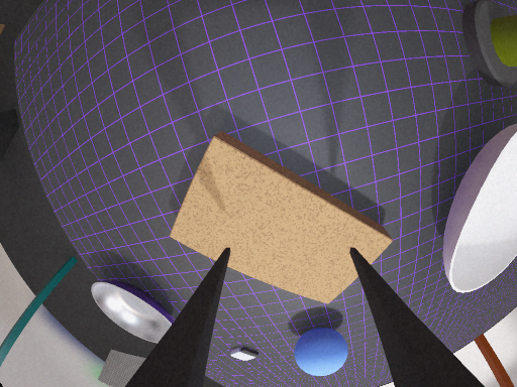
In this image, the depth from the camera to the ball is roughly 18.4 cm.
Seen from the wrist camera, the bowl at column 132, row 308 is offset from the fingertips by 21.9 cm to the left.
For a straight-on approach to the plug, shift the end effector 6.3 cm to the left and 24.3 cm down.
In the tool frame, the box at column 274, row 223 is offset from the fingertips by 1.1 cm to the left, 0.8 cm up and 2.2 cm forward.
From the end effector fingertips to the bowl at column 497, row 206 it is 26.8 cm.
